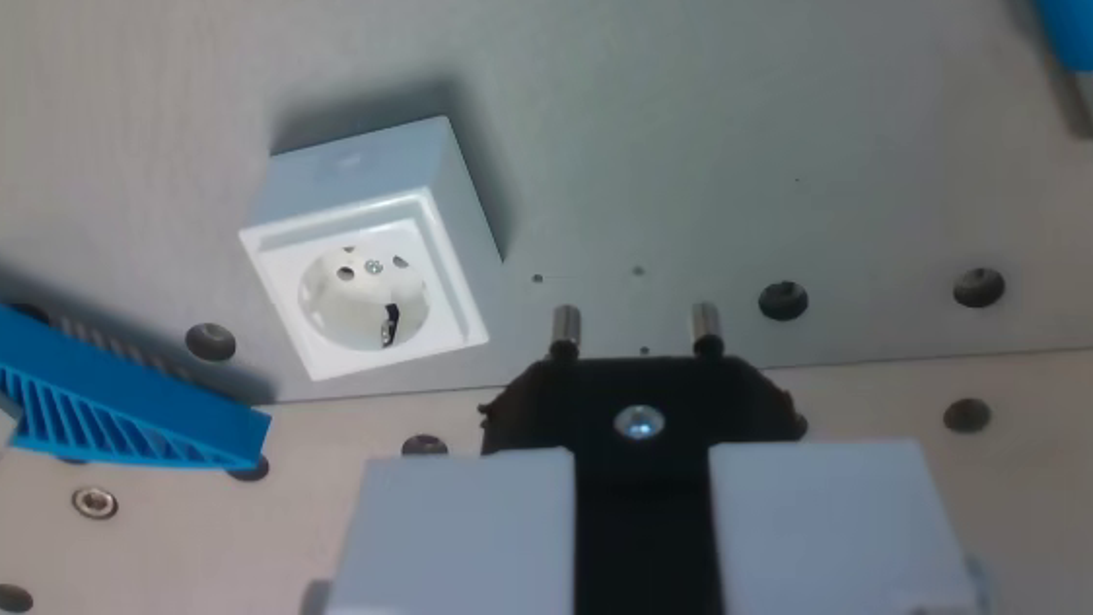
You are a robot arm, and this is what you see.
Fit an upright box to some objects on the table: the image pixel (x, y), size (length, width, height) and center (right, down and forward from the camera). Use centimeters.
white power socket: [372, 250]; [6.3, 6.1, 5.1]; [-5.3, -2.3, 38.8] cm

